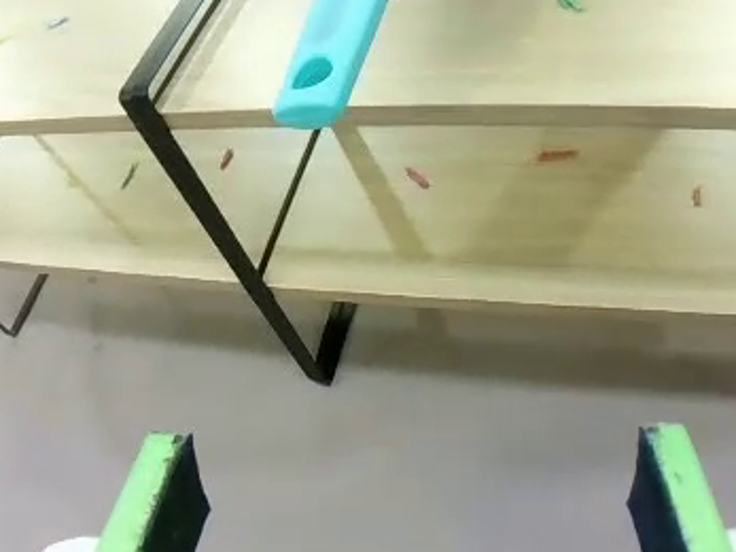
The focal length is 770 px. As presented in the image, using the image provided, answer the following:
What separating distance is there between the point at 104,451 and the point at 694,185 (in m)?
0.594

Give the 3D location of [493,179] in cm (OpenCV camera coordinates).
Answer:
(9.5, -7.3, 57.4)

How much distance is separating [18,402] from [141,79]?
0.520 m

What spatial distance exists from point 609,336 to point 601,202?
0.163m

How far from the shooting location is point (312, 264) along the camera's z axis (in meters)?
0.575

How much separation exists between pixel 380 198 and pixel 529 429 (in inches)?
9.01

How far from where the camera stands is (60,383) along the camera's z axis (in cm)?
79.3

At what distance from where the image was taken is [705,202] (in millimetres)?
508

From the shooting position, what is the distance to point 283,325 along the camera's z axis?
0.617 meters

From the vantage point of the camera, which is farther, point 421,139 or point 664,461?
point 421,139

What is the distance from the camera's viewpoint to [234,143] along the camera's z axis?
689 mm

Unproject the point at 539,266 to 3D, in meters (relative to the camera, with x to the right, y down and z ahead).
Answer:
(0.118, -0.006, 0.518)

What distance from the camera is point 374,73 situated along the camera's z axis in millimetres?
402

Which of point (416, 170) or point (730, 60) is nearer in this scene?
point (730, 60)

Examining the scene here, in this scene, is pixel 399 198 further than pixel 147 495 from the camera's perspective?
Yes

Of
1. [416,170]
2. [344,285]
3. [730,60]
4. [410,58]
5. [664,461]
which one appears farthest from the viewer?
[416,170]

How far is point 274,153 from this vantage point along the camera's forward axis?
663 millimetres

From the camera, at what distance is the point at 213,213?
50.3cm

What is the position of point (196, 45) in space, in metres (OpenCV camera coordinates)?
(-0.110, -0.144, 0.461)

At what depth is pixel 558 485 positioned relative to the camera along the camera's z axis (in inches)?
23.22

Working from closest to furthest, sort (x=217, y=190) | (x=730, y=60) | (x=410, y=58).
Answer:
(x=730, y=60), (x=410, y=58), (x=217, y=190)

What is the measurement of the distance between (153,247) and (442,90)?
0.346 meters

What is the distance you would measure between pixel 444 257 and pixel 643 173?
0.162 meters
